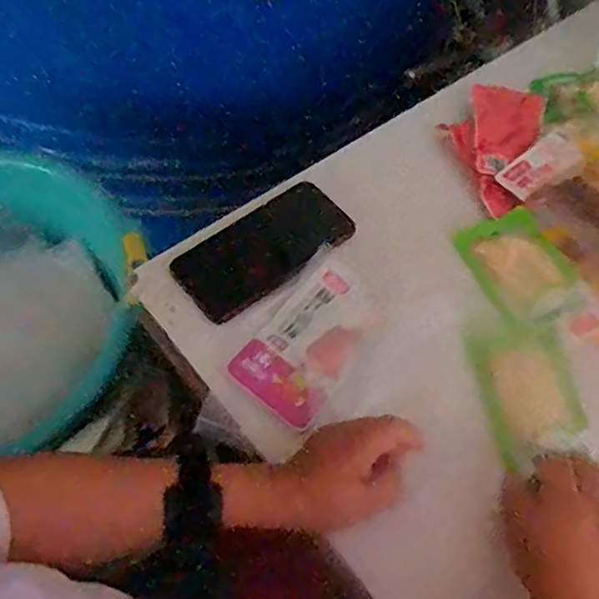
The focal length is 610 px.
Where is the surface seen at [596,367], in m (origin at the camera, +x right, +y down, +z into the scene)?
(0.252, 0.058, 0.517)

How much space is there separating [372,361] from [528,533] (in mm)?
168

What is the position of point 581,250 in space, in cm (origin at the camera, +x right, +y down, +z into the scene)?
(25.7, -4.4, 55.5)

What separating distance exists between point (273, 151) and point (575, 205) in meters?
0.493

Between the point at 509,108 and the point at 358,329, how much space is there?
0.308 m

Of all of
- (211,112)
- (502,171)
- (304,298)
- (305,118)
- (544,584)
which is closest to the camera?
(544,584)

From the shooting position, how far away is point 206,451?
44.9cm

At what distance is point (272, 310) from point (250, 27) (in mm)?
412

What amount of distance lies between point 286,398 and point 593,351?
0.266m

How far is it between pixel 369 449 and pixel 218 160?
601 mm

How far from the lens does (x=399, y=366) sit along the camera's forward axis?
502 millimetres

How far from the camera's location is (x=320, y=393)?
48.8 centimetres

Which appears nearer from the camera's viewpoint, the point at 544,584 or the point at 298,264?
the point at 544,584

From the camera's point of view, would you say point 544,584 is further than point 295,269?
No

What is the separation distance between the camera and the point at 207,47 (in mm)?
755

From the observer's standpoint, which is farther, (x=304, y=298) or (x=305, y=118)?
(x=305, y=118)

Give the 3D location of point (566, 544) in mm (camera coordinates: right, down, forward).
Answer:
(182, 167, 415)

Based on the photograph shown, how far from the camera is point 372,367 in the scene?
49.9cm

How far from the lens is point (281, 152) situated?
94.5 centimetres

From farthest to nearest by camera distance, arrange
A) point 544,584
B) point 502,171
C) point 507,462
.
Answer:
point 502,171 > point 507,462 > point 544,584

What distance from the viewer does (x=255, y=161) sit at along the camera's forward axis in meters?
0.934

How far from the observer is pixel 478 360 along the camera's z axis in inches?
19.99

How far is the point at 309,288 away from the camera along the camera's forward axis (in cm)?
53.2
